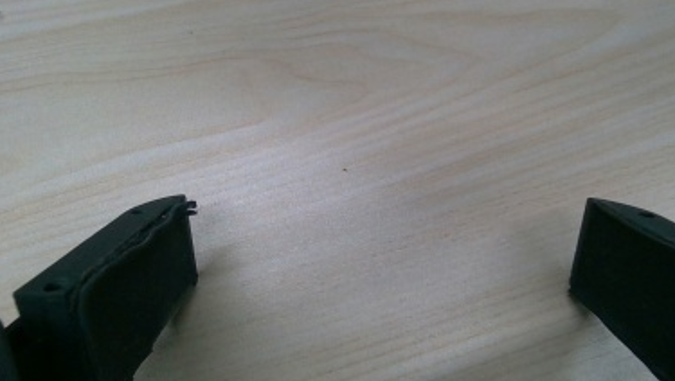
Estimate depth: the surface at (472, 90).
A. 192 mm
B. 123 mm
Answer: B
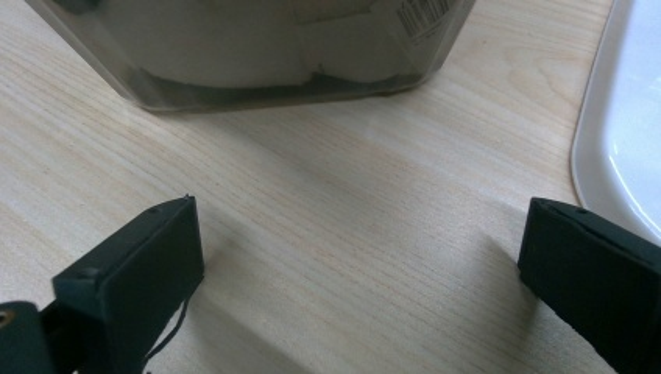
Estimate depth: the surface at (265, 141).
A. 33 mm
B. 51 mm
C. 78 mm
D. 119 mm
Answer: D
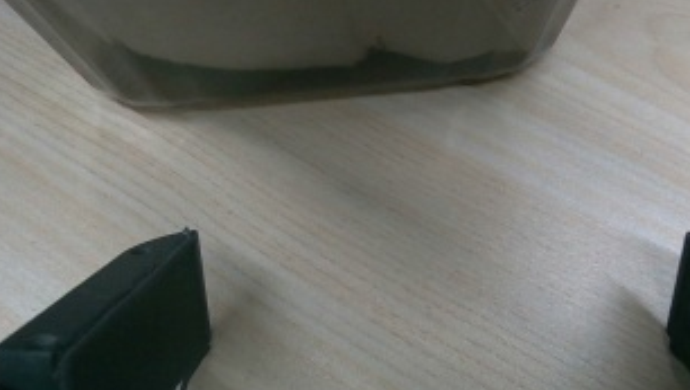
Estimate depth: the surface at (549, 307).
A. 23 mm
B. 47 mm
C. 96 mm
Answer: C
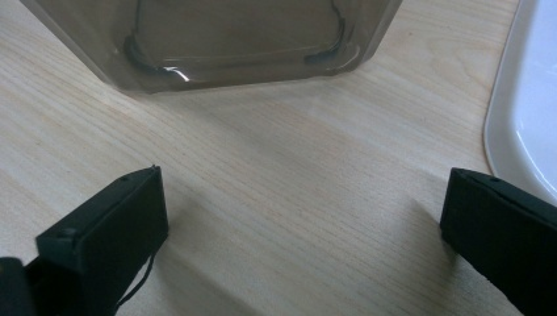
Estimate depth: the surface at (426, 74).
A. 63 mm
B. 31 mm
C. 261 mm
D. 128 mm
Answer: D
